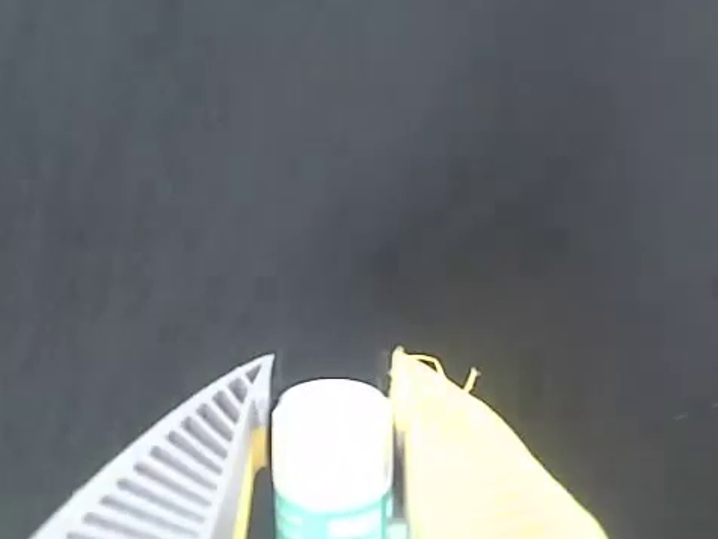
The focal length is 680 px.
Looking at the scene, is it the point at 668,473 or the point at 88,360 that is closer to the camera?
the point at 88,360

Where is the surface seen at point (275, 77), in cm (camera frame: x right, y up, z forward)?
(-2.4, 5.6, 19.8)

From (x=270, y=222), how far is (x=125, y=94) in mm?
54

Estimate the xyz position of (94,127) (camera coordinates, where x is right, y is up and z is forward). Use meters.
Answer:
(-0.073, 0.039, 0.185)

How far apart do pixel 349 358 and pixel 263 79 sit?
86mm

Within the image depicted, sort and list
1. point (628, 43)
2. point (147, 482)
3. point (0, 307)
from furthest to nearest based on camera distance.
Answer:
point (628, 43) → point (0, 307) → point (147, 482)

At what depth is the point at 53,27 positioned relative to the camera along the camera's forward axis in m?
0.18

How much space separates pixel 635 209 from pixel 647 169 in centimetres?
1.4

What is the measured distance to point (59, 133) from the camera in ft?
0.60

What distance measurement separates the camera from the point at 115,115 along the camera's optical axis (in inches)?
7.36

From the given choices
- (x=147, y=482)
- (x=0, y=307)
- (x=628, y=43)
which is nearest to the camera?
(x=147, y=482)

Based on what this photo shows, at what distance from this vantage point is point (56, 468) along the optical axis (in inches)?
7.10

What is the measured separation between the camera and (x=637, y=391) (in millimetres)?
233

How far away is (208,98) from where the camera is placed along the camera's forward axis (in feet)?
0.64

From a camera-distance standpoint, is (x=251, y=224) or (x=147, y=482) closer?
(x=147, y=482)

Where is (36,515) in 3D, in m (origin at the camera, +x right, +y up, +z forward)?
(-0.084, -0.064, 0.179)

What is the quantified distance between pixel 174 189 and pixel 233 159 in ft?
0.06

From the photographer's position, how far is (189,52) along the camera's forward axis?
191mm

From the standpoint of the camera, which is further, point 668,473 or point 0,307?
point 668,473

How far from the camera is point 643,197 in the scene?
9.25 inches

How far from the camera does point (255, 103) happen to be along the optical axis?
0.20 metres

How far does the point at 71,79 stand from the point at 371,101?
0.281 ft
